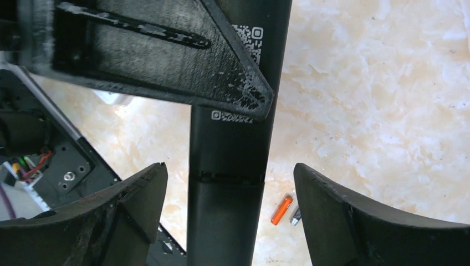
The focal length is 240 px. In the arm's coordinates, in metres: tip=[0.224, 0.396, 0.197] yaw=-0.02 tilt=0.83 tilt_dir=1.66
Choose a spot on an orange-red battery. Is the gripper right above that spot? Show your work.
Orange-red battery: at (287, 199)
Spot straight below the gripper: (228, 167)
Error right in the image ≈ 0.056 m
Error up in the image ≈ -0.074 m
Image right, in the arm's axes = (cos(yaw), sin(yaw)) = (cos(-0.02), sin(-0.02)) = (1.000, -0.020)
Image up, in the arm's axes = (-sin(yaw), cos(yaw)) = (0.020, 1.000)
Move = error right × image right + error up × image up = 0.056 × (1.000, -0.020) + (-0.074) × (0.020, 1.000) = (0.055, -0.075) m
Target = tip + move = (0.224, 0.396) + (0.055, -0.075) = (0.279, 0.321) m
Length of the move = √(0.055² + (-0.075)²) = 0.093 m
Lined up (within 0.02 m)? 0.093 ≥ 0.02, so no
